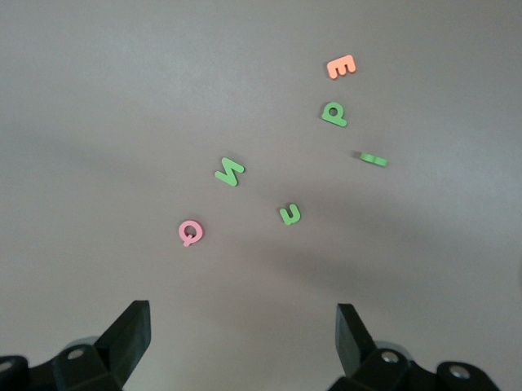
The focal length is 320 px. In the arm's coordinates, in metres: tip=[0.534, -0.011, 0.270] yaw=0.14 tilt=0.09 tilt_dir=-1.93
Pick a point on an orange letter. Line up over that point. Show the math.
Orange letter: pixel (338, 65)
Going straight down, the gripper lands at: (264, 210)
Error right in the picture: about 0.095 m
Error up in the picture: about 0.184 m
Picture right, in the arm's axes = (cos(yaw), sin(yaw)) = (cos(0.14), sin(0.14)) = (0.990, 0.140)
Picture up, in the arm's axes = (-sin(yaw), cos(yaw)) = (-0.140, 0.990)
Move = error right * picture right + error up * picture up = 0.095 * (0.990, 0.140) + 0.184 * (-0.140, 0.990) = (0.068, 0.195) m
Target = tip + move = (0.534, -0.011) + (0.068, 0.195) = (0.602, 0.184) m
Distance to move = sqrt(0.068^2 + 0.195^2) = 0.207 m
Lined up to begin with (within 0.02 m)? 0.207 >= 0.02, so no
